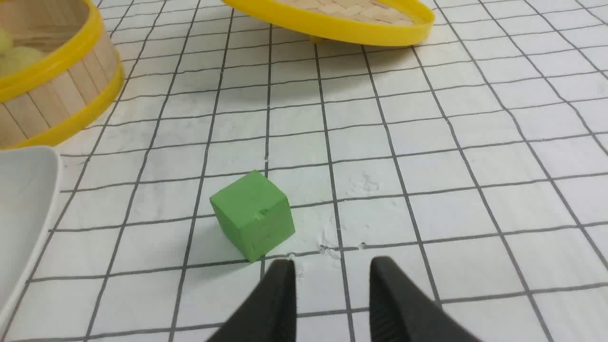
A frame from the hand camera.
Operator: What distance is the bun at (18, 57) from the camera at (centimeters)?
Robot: Roughly 37.3 cm.
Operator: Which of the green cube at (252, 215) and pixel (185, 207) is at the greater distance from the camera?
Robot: Pixel (185, 207), it's more distant.
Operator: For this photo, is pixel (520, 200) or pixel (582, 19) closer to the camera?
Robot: Pixel (520, 200), by the look of it.
